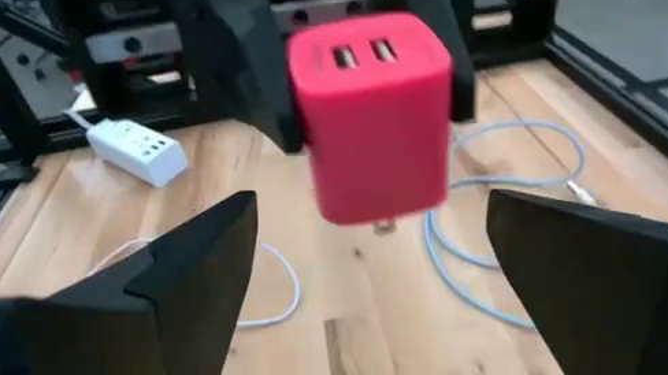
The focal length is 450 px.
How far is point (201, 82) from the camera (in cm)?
15.2
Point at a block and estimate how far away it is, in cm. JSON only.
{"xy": [371, 129], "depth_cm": 8.9}
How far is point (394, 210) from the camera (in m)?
0.101
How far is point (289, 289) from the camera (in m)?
0.378
